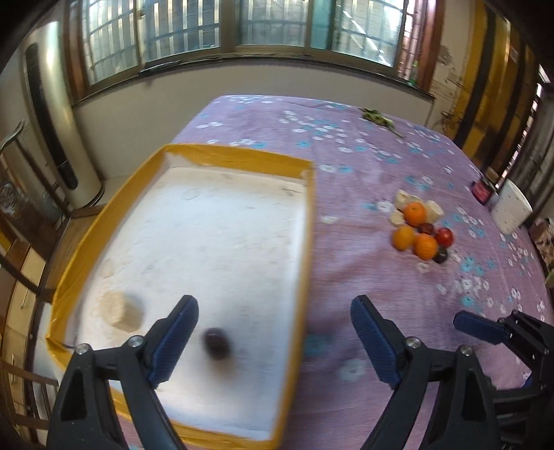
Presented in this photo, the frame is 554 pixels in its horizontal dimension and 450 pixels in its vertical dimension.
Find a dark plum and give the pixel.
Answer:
[217,343]

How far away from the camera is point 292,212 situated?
0.263 m

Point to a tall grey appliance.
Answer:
(51, 114)

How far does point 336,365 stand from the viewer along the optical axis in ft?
0.513

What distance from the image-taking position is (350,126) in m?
0.466

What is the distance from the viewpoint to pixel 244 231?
239 mm

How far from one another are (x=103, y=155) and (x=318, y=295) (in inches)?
80.77

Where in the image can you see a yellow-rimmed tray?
(304, 222)

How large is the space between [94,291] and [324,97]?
1.394 meters

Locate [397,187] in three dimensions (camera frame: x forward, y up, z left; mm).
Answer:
(311, 86, -211)

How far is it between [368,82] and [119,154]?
1.934 metres

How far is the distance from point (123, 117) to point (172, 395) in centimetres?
174.4

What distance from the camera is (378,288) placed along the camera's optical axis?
0.203 metres

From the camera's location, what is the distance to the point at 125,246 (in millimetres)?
209

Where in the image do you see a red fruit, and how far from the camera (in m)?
(444, 236), 0.228 m

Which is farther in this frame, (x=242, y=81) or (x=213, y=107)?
(x=242, y=81)

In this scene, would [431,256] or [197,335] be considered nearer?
[197,335]

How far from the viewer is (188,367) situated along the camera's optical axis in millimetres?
145

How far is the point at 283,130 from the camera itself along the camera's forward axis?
411 mm

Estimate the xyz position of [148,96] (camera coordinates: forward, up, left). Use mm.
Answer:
(1009, 953, 842)

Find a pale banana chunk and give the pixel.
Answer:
(121,311)

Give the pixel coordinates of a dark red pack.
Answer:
(482, 190)

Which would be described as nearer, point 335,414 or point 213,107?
point 335,414
